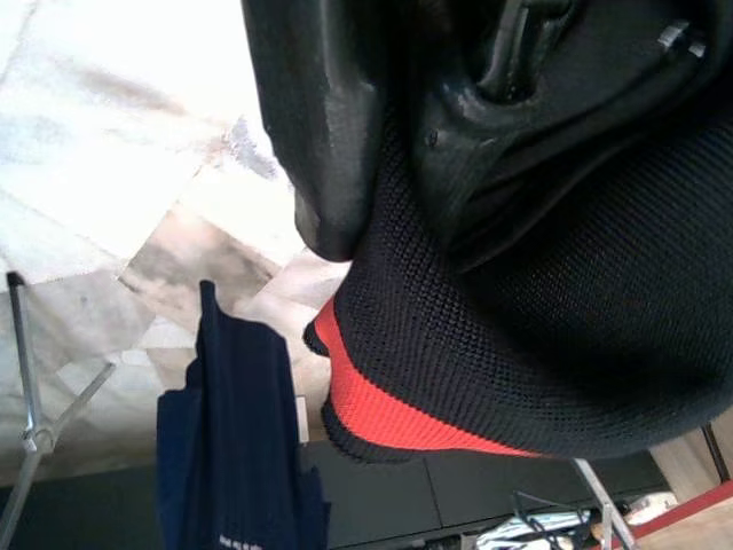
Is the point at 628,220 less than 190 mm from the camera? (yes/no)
yes
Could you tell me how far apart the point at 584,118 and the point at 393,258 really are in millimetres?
about 42 mm
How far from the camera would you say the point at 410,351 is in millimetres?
about 73 mm
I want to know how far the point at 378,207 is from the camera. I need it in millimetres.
about 64 mm
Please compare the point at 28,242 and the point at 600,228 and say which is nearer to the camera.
the point at 600,228
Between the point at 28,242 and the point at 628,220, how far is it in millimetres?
about 1186 mm
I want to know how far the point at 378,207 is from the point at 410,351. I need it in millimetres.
about 24 mm
